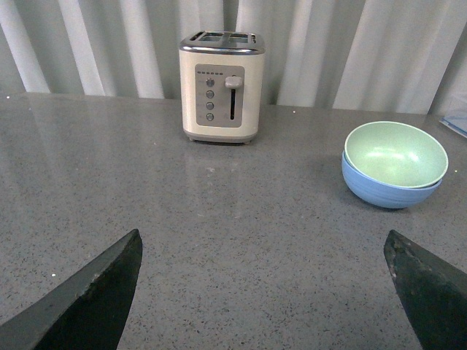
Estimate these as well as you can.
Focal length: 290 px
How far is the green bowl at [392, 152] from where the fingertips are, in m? about 0.444 metres
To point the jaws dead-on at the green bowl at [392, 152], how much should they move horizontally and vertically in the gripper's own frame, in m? right: 0.248 metres / down: 0.126 metres
